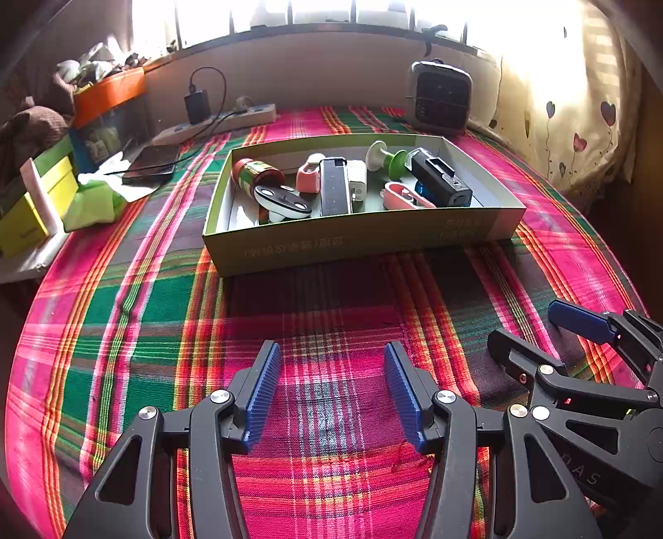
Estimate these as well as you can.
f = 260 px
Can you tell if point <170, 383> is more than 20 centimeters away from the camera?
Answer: Nope
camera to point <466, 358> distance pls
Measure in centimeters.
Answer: Depth: 12.2 centimeters.
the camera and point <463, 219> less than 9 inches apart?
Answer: Yep
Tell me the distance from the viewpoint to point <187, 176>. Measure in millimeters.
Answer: It's about 262 millimeters away.
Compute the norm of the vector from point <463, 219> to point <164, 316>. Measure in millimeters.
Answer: Just about 210 millimeters.
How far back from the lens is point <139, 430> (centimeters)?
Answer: Approximately 5.1 centimeters.
